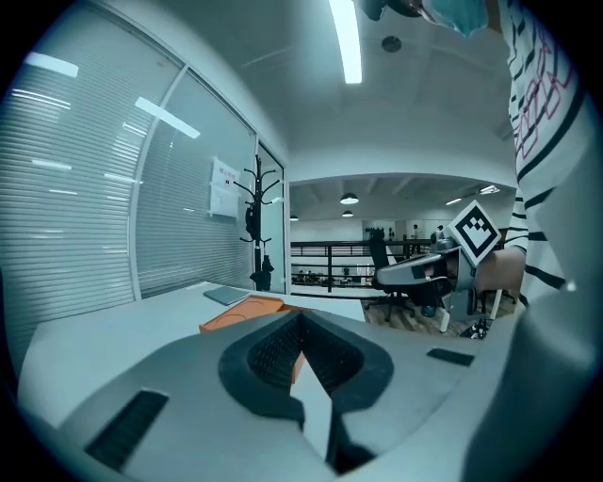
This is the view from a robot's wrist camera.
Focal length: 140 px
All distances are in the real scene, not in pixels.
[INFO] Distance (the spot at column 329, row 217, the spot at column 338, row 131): 8.2 feet
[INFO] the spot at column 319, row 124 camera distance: 7.8 feet
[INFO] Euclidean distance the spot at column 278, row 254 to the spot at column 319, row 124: 8.8 feet
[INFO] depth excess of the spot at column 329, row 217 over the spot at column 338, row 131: 6.8 feet
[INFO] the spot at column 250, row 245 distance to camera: 4.8 feet
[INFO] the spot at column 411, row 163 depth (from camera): 6.2 feet
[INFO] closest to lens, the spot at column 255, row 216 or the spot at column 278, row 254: the spot at column 255, row 216
